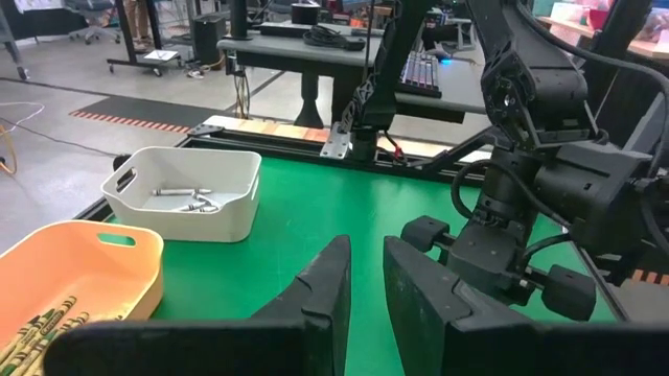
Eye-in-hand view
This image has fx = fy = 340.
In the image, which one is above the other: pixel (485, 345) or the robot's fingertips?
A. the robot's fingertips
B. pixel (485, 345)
A

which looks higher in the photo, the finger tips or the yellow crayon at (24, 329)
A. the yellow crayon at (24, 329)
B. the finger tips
B

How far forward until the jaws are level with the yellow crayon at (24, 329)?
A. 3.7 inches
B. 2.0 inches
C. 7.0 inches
C

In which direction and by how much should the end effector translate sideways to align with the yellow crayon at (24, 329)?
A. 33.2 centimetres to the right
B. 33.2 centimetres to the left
B

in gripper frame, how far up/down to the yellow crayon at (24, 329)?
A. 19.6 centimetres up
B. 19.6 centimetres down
B

